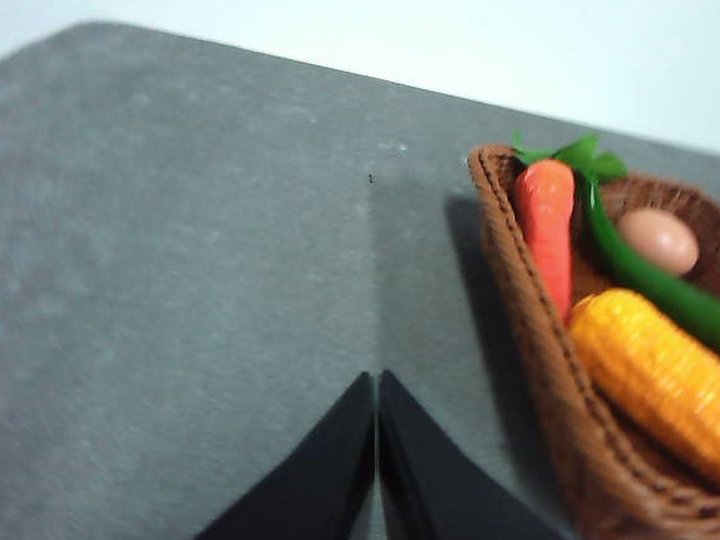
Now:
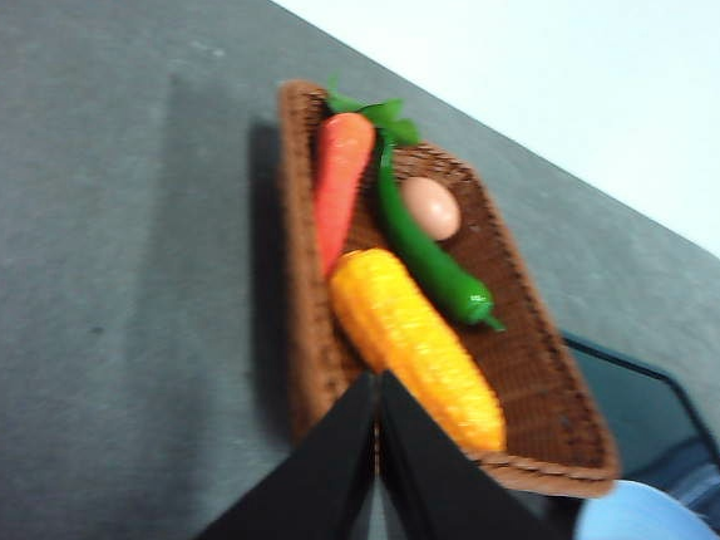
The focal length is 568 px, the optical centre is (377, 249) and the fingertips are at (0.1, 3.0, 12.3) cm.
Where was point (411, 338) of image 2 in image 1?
[686, 384]
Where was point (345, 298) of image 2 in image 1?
[592, 348]
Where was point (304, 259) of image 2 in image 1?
[539, 310]
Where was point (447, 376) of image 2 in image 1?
out of view
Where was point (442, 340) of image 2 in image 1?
out of view
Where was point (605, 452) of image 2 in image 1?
out of view
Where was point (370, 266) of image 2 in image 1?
[612, 309]
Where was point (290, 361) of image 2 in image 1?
[547, 429]
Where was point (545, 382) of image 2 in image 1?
out of view
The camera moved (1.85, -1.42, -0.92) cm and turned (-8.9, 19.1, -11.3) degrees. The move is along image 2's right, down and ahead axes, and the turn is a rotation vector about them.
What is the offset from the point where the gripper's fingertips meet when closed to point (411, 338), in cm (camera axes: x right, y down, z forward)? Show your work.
In image 1: (686, 384)
Lens distortion: small
Corrected for the turn = (686, 384) rotated by (8.9, -19.1, 11.3) degrees = (448, 317)
Disparity in x = 448 − 411 = 37 px
Pixels from centre = 448 − 377 = 71 px
Depth = (focal length × move right − pixels from centre × move ahead) / disparity = (568 × 1.85 − 71 × (-0.92)) / 37 = (1050.8 − (-65.32)) / 37 = 1116.12 / 37 = 30.2 cm
Right of the camera = (x − centre x) × depth / focal length = (411 − 377) × 30.2 / 568 = 1.8 cm
Down from the camera = (y − centre y) × depth / focal length = (338 − 249) × 30.2 / 568 = 4.7 cm
From the fingertips = (right, down, depth) − fingertips = (1.8, 4.7, 30.2) − (0.1, 3.0, 12.3) = (1.7, 1.7, 17.9) cm
Between the fingers? no
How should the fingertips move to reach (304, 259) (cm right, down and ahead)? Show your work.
In image 1: (539, 310)
Lens distortion: small
Corrected for the turn = (539, 310) rotated by (8.9, -19.1, 11.3) degrees = (340, 232)
Disparity in x = 340 − 304 = 36 px
Pixels from centre = 340 − 377 = -37 px
Depth = (focal length × move right − pixels from centre × move ahead) / disparity = (568 × 1.85 − (-37) × (-0.92)) / 36 = (1050.8 − 34.04) / 36 = 1016.76 / 36 = 28.2 cm
Right of the camera = (x − centre x) × depth / focal length = (304 − 377) × 28.2 / 568 = -3.6 cm
Down from the camera = (y − centre y) × depth / focal length = (259 − 249) × 28.2 / 568 = 0.5 cm
From the fingertips = (right, down, depth) − fingertips = (-3.6, 0.5, 28.2) − (0.1, 3.0, 12.3) = (-3.7, -2.5, 15.9) cm
Between the fingers? no
